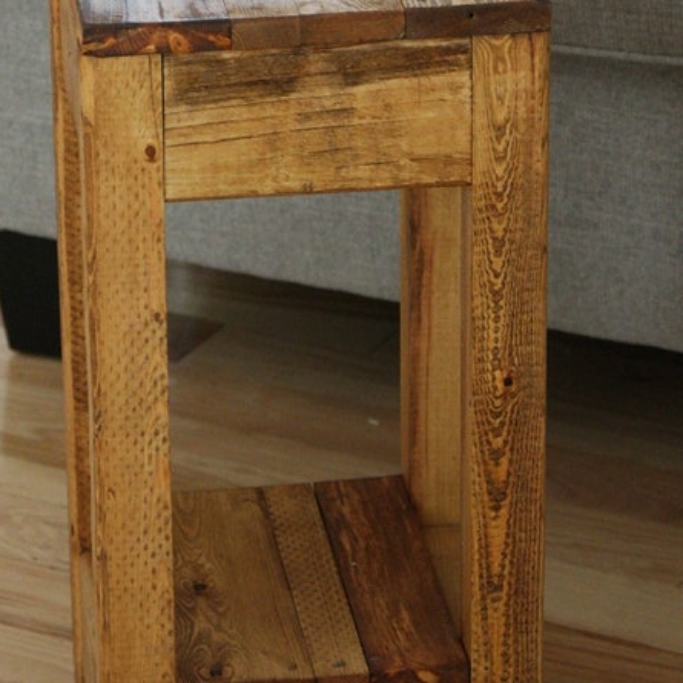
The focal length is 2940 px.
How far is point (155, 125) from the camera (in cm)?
176.9
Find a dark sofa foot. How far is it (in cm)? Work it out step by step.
Location: (26, 290)
Edges: (13, 232), (42, 355)
Apparent size = √((42 - 13)² + (355 - 232)²) = 126 px
Physical size ≈ 10.9 cm
Depth = focal length × physical size / apparent size = 2940 × 10.9 / 126 = 254.3 cm
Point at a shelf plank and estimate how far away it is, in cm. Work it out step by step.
Location: (315, 585)
Edges: (283, 485), (347, 682)
Apparent size = √((347 - 283)² + (682 - 485)²) = 207 px
Physical size ≈ 14.3 cm
Depth = focal length × physical size / apparent size = 2940 × 14.3 / 207 = 203.1 cm
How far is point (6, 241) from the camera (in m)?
2.531
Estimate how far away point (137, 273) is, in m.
1.798
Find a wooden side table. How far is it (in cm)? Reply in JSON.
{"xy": [303, 111], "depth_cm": 177.0}
